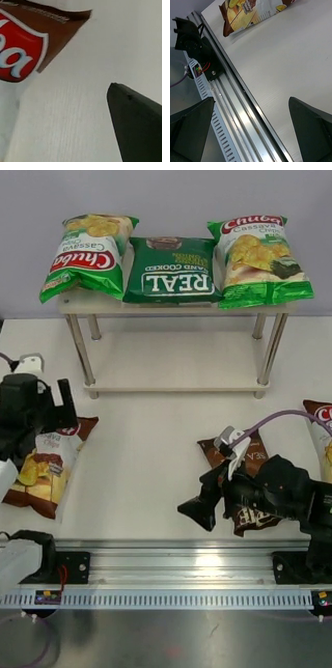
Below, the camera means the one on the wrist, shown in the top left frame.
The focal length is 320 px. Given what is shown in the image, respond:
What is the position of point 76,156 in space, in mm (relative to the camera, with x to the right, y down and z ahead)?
(-6, 78, 344)

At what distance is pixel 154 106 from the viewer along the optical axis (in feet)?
0.384

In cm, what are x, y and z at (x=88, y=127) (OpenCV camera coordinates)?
(0.7, 4.7, 34.6)

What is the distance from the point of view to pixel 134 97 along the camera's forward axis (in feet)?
0.411

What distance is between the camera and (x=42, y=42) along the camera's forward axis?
25.6 centimetres

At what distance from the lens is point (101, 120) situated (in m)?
0.349

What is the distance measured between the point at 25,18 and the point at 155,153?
17.5cm

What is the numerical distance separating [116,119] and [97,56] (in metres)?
0.205

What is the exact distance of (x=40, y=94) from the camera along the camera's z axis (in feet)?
1.086

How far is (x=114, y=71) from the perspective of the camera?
351 mm

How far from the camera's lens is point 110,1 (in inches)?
13.64

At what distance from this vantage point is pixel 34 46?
25.2 cm

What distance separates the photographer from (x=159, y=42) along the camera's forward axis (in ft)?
1.189

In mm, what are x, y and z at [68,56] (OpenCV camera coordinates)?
(-14, -25, 337)
